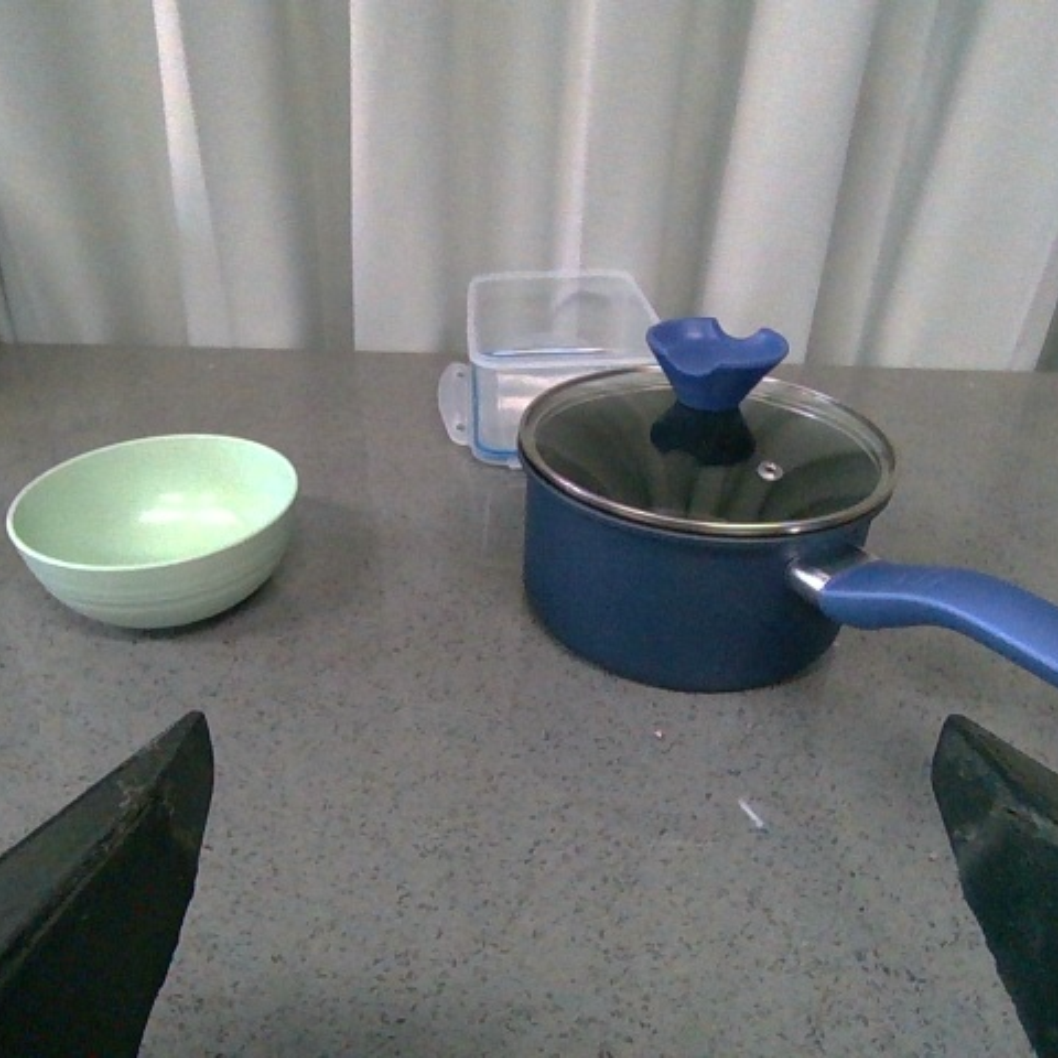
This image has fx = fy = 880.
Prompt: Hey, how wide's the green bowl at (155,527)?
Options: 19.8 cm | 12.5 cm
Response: 12.5 cm

